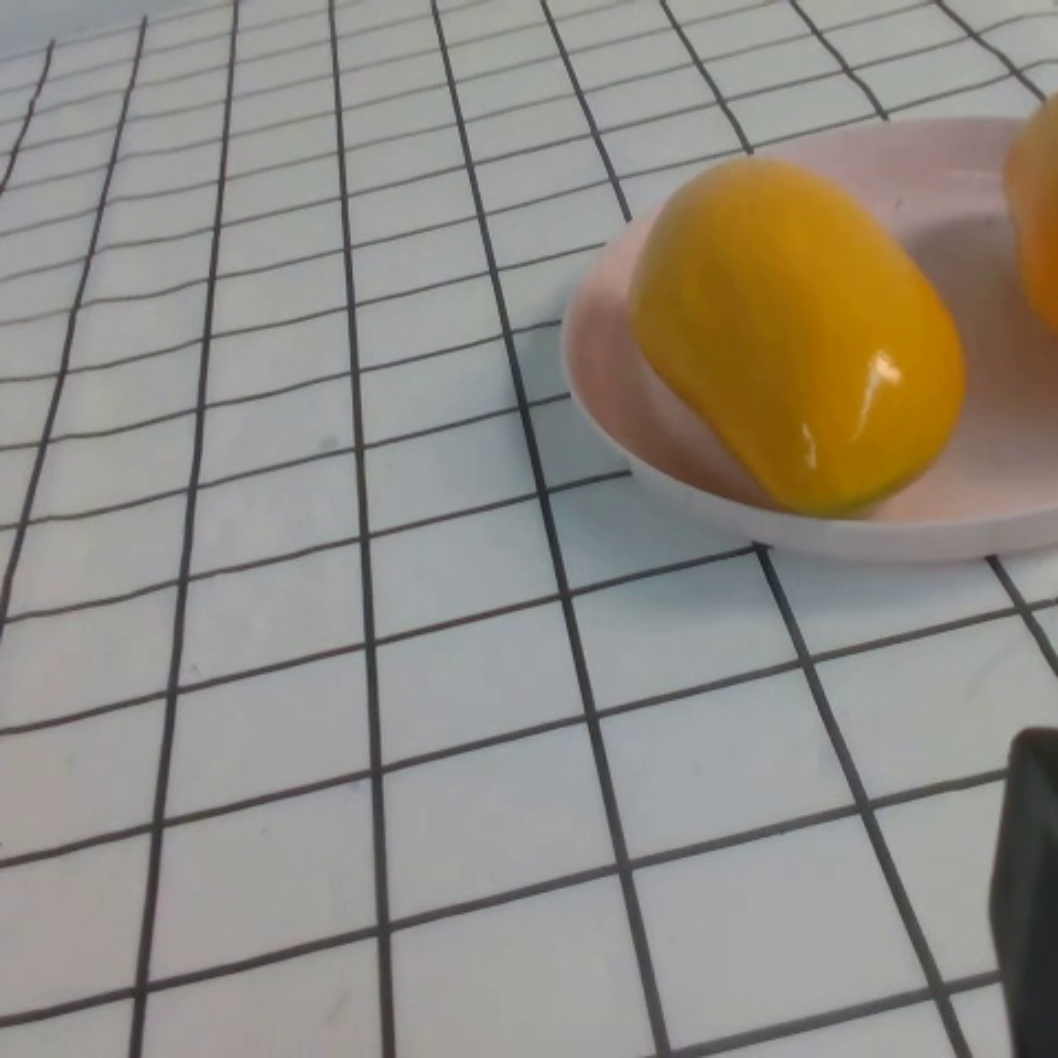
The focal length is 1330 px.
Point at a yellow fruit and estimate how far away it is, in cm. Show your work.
Position in the image: (785, 314)
Edge pixels: (703, 420), (897, 241)
Size in pixels = √((897 - 703)² + (420 - 241)²) = 264 px
Actual size ≈ 6.1 cm
Distance from the camera = focal length × actual size / size in pixels = 1330 × 6.1 / 264 = 30.7 cm
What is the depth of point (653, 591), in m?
0.310
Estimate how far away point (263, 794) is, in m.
0.287
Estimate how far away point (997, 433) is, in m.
0.324
